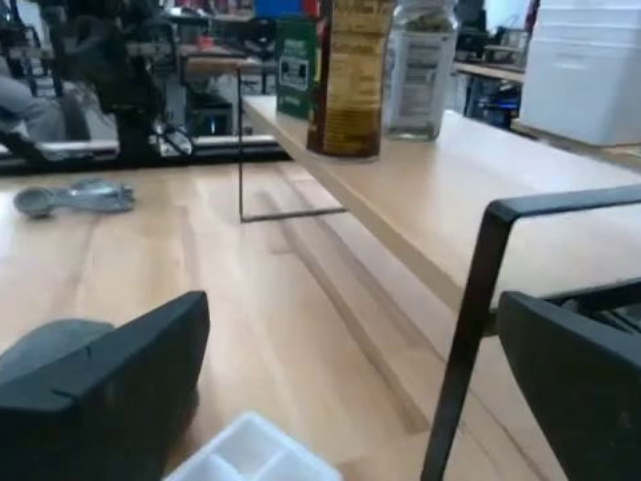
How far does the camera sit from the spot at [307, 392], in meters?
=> Somewhere near 0.295m.
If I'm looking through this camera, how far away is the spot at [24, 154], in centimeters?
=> 61.6cm from the camera.
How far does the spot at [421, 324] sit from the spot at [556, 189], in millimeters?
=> Roughly 169mm in a straight line.
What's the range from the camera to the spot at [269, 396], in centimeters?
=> Estimated at 28.9cm.
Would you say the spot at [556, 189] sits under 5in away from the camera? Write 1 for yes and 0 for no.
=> 0
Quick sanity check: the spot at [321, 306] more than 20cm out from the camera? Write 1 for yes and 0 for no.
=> 1
